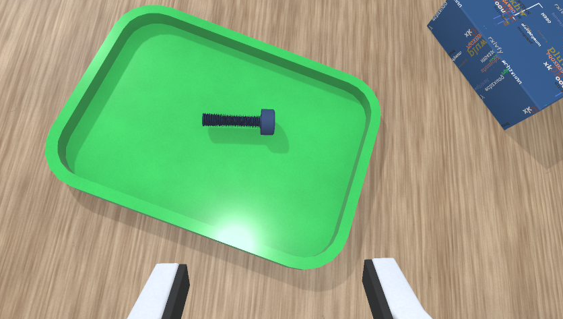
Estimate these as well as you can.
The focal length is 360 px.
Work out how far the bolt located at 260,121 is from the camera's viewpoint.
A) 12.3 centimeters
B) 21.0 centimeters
B

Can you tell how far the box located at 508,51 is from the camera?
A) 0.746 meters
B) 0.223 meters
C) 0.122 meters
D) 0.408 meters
B

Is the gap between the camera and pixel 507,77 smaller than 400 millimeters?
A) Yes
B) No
A

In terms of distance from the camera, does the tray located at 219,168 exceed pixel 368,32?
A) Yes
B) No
B

